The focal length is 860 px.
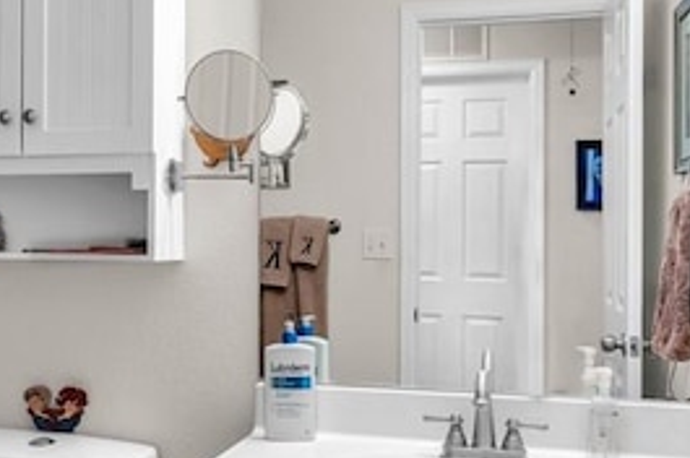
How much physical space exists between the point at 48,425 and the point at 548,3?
4.45ft

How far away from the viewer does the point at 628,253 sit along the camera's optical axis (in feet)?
5.50

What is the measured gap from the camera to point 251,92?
166 centimetres

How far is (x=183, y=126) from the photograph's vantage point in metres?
1.80

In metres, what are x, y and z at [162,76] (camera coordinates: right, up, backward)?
(-0.37, 0.31, -1.71)

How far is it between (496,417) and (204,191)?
2.46 ft

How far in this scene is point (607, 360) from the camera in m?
1.68

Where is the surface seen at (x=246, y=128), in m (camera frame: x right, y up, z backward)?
(-0.19, 0.19, -1.65)

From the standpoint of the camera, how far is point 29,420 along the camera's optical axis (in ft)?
6.16

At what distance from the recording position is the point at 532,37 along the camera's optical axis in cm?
172

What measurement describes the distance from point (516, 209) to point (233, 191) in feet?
1.89

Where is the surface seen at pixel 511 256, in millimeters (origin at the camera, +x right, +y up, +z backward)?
(320, -55, -1722)

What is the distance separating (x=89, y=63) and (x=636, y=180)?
42.9 inches

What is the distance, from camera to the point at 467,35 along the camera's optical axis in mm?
1740

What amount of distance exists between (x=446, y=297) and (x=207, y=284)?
1.64ft

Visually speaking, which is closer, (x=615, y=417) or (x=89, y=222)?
(x=615, y=417)

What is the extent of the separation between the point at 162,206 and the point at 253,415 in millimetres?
479

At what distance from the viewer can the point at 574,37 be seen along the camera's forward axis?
1.70 meters

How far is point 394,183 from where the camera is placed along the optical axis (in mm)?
1758
